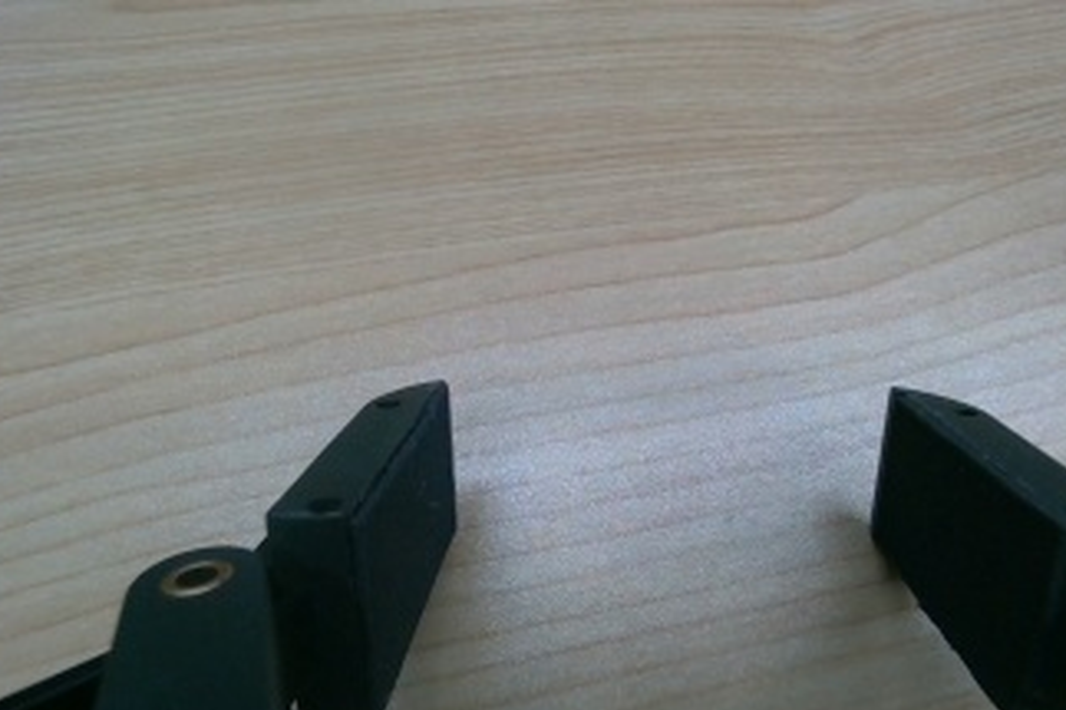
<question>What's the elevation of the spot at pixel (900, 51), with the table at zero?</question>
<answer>around 0.000 meters</answer>
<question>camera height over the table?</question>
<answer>around 0.104 meters</answer>
